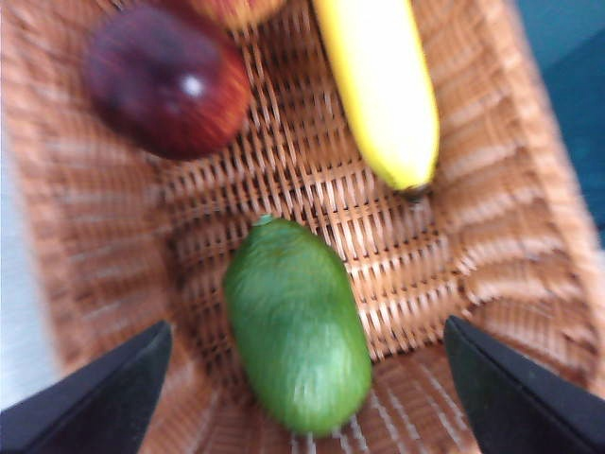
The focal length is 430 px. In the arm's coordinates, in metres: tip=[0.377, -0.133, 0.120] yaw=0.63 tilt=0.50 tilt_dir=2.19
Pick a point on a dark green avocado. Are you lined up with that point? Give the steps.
Dark green avocado: pixel (298, 326)
Spot straight below the gripper: (312, 322)
Error right in the image ≈ -0.006 m
Error up in the image ≈ -0.001 m
Image right, in the arm's axes = (cos(yaw), sin(yaw)) = (cos(0.63), sin(0.63)) = (0.808, 0.589)
Image up, in the arm's axes = (-sin(yaw), cos(yaw)) = (-0.589, 0.808)
Move = error right * image right + error up * image up = -0.006 * (0.808, 0.589) + (-0.001) * (-0.589, 0.808) = (-0.004, -0.004) m
New position = tip + move = (0.377, -0.133) + (-0.004, -0.004) = (0.373, -0.137) m
Distance to move = sqrt((-0.004)^2 + (-0.004)^2) = 0.006 m
Lined up (within 0.02 m)? 0.006 < 0.02, so yes
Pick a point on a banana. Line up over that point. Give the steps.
Banana: pixel (380, 85)
Spot straight below the gripper: (312, 322)
Error right in the image ≈ 0.030 m
Error up in the image ≈ 0.098 m
Image right, in the arm's axes = (cos(yaw), sin(yaw)) = (cos(0.63), sin(0.63)) = (0.808, 0.589)
Image up, in the arm's axes = (-sin(yaw), cos(yaw)) = (-0.589, 0.808)
Move = error right * image right + error up * image up = 0.030 * (0.808, 0.589) + 0.098 * (-0.589, 0.808) = (-0.033, 0.097) m
New position = tip + move = (0.377, -0.133) + (-0.033, 0.097) = (0.344, -0.036) m
Distance to move = sqrt((-0.033)^2 + 0.097^2) = 0.102 m
Lined up to begin with (within 0.02 m)? 0.102 >= 0.02, so no
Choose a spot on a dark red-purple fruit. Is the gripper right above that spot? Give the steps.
Dark red-purple fruit: pixel (167, 79)
Spot straight below the gripper: (312, 322)
Error right in the image ≈ -0.053 m
Error up in the image ≈ 0.090 m
Image right, in the arm's axes = (cos(yaw), sin(yaw)) = (cos(0.63), sin(0.63)) = (0.808, 0.589)
Image up, in the arm's axes = (-sin(yaw), cos(yaw)) = (-0.589, 0.808)
Move = error right * image right + error up * image up = -0.053 * (0.808, 0.589) + 0.090 * (-0.589, 0.808) = (-0.096, 0.042) m
New position = tip + move = (0.377, -0.133) + (-0.096, 0.042) = (0.281, -0.091) m
Distance to move = sqrt((-0.096)^2 + 0.042^2) = 0.105 m
Lined up (within 0.02 m)? 0.105 >= 0.02, so no
